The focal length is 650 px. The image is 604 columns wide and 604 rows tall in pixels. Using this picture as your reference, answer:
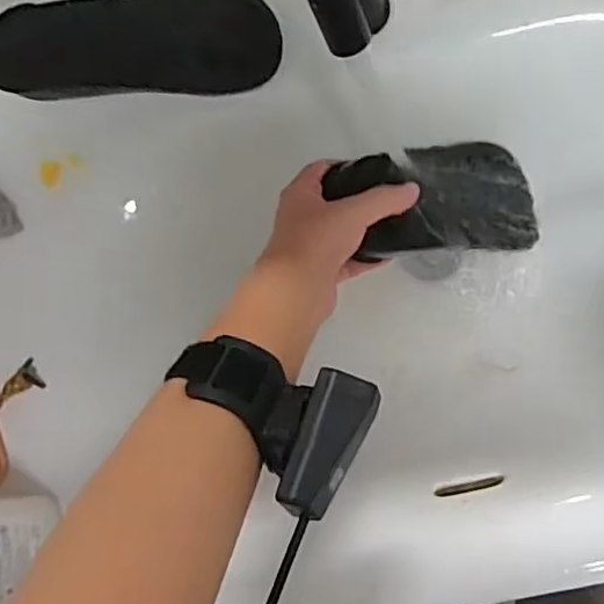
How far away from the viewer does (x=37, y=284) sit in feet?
1.96

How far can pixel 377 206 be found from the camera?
0.40 m

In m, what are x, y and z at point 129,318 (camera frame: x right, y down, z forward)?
(-0.141, 0.016, 0.616)

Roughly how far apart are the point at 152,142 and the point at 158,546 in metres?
0.43

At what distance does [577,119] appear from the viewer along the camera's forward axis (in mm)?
518

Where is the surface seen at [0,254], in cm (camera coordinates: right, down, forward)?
(-23.3, -3.6, 59.7)

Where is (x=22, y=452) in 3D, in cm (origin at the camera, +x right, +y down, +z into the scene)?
(-21.1, 12.2, 56.9)

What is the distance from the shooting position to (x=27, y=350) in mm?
582

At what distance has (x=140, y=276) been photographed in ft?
2.04

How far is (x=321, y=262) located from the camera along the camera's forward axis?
374 mm

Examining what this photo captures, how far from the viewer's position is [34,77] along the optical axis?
59.6 cm

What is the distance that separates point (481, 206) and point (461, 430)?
7.81 inches

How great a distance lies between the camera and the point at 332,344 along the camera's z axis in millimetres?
602

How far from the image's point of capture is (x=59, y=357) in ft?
1.93

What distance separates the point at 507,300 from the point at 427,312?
76 millimetres

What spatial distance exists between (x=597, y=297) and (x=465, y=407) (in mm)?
153
